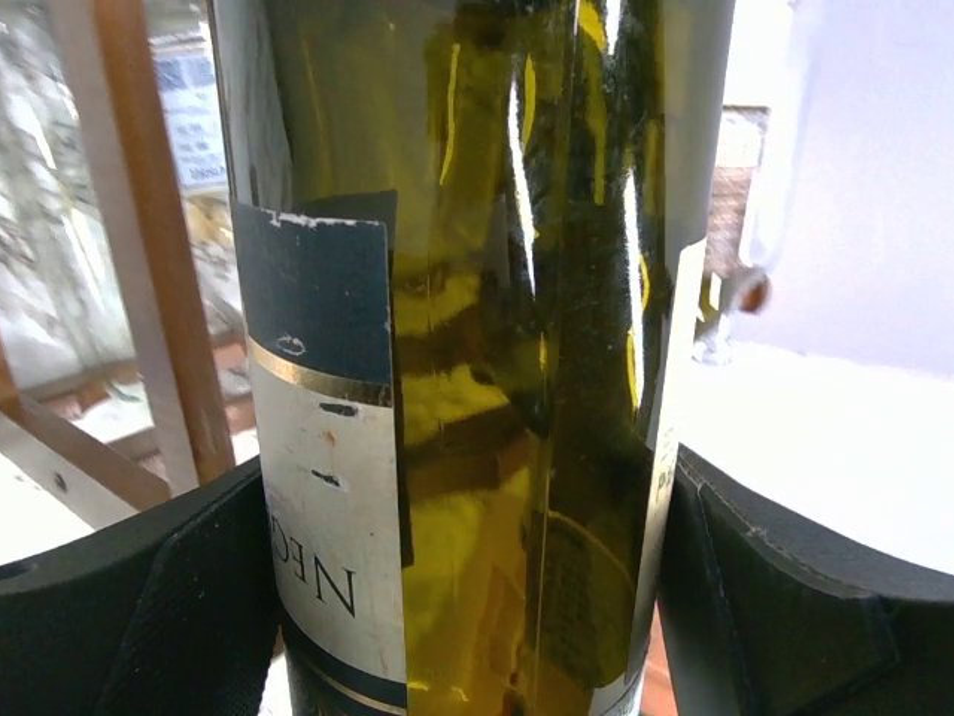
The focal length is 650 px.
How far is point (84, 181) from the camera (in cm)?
34.9
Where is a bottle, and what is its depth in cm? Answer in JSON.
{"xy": [470, 137], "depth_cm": 7.2}
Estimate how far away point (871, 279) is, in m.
0.75
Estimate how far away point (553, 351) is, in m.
0.08
